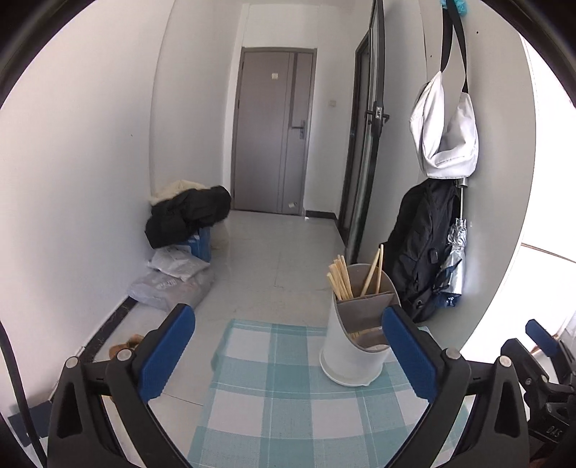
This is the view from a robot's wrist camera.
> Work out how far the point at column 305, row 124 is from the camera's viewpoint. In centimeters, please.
217.2 cm, roughly.
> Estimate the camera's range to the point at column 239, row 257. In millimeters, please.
The camera is 1572 mm from the point at column 239, row 257.
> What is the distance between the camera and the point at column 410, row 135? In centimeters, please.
Maybe 76.2 cm.
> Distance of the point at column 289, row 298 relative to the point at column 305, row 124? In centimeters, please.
About 189.0 cm, straight-line.
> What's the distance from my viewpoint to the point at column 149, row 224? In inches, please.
That's 38.0 in.
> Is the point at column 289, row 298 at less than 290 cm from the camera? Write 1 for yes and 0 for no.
1
